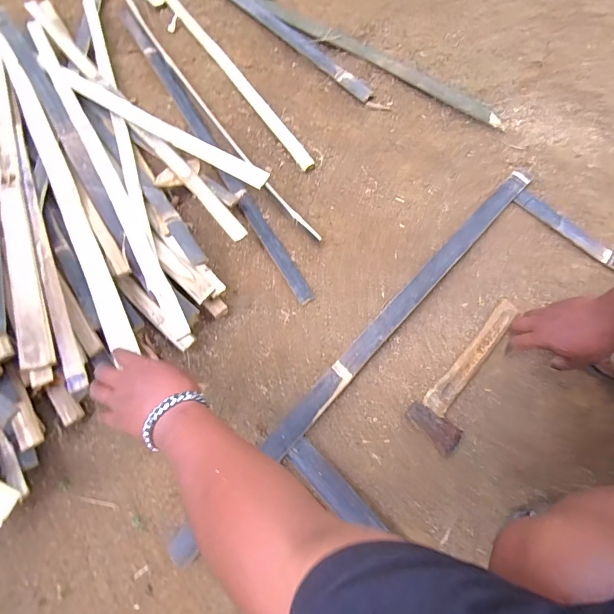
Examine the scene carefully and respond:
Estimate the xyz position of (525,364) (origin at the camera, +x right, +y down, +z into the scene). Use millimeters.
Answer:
(366, 97, 645)

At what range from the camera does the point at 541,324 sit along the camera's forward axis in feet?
1.737

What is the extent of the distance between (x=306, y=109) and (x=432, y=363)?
0.619m

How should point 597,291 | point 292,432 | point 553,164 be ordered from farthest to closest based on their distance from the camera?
point 553,164 → point 597,291 → point 292,432

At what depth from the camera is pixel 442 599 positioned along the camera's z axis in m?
0.183

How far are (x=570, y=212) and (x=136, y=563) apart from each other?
3.073 feet

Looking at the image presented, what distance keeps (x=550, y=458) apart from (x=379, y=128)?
0.687 meters

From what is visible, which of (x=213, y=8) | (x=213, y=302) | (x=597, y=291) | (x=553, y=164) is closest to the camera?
(x=213, y=302)

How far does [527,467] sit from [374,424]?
0.784 feet

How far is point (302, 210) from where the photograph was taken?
746 mm

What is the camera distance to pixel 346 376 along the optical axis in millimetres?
599

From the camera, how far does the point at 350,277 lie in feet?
2.291

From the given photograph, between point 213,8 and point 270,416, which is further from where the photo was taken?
point 213,8

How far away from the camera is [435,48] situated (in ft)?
2.950

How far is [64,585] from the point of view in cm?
52.4

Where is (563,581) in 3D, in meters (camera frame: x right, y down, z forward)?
(0.155, 0.165, 0.232)

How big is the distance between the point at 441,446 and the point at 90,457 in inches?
20.81

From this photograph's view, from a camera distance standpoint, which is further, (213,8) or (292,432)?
(213,8)

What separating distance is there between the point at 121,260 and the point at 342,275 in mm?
368

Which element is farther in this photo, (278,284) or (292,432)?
(278,284)

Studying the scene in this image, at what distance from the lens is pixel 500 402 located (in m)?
0.620

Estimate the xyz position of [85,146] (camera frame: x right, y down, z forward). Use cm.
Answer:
(-41.9, -30.3, 72.5)

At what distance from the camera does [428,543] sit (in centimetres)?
54.8
